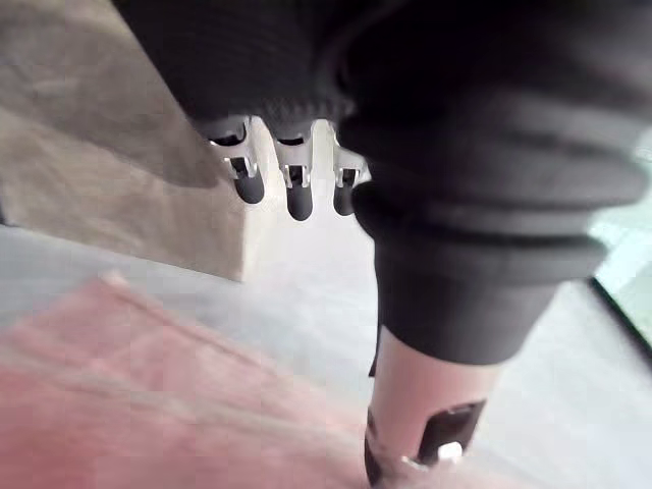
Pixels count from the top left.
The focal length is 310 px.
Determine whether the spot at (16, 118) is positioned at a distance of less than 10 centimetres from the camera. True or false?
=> false
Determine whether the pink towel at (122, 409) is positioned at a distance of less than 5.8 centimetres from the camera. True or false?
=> false
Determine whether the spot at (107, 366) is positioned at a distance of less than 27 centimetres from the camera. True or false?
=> true
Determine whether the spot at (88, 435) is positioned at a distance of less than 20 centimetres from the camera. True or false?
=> true
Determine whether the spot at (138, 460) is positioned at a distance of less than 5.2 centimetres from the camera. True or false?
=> false
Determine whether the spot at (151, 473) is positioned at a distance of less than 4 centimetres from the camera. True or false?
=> false
